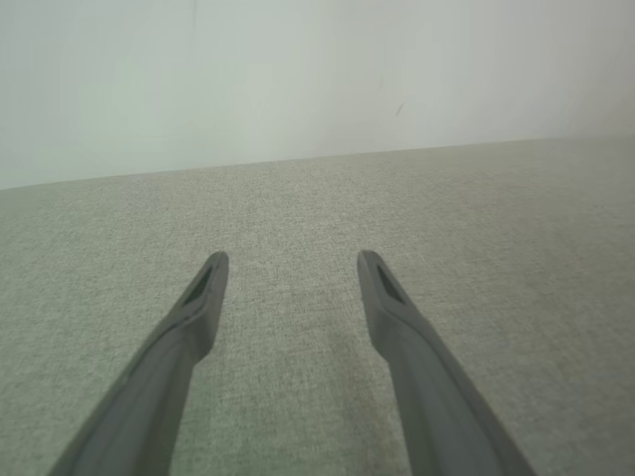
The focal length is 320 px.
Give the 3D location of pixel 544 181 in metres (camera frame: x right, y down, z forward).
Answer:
(0.183, -0.046, 0.272)

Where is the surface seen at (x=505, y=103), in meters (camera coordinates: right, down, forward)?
(0.305, -0.220, 0.550)

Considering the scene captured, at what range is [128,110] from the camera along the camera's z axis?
407mm

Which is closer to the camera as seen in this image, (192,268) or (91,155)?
(192,268)

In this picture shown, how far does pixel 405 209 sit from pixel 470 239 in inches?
1.81

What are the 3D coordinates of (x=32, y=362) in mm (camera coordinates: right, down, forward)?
(-122, 53, 121)

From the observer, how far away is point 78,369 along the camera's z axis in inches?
4.72

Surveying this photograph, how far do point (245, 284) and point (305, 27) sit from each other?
38.9cm

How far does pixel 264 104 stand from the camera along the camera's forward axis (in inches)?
17.76

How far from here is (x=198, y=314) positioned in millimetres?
80

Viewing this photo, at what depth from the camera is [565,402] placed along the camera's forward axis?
0.391 ft

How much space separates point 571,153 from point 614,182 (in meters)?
0.07

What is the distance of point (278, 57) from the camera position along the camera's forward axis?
1.396 ft

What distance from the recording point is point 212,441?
0.336ft

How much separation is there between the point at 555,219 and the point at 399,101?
345mm

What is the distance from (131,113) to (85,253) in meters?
0.31

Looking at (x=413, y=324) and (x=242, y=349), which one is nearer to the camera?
(x=413, y=324)

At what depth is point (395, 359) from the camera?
0.257ft

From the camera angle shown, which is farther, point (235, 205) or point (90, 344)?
point (235, 205)

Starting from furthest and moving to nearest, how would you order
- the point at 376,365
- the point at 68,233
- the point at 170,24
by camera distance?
the point at 170,24
the point at 68,233
the point at 376,365

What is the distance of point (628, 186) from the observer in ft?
0.88

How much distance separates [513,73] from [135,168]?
0.59 m

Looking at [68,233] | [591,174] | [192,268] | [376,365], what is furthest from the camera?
[591,174]
